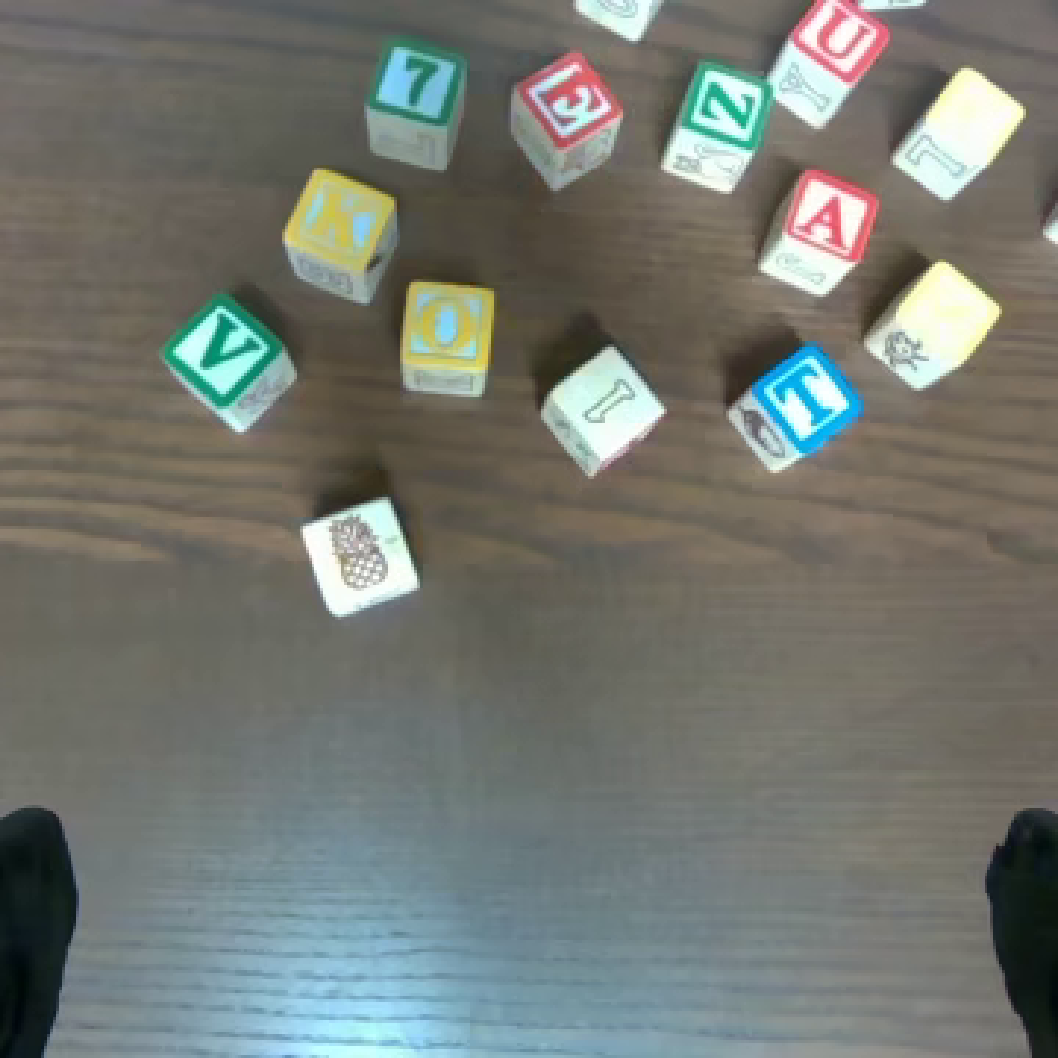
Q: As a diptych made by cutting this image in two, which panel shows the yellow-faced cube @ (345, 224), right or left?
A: left
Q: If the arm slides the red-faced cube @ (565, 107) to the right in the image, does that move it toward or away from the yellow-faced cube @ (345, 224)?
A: away from
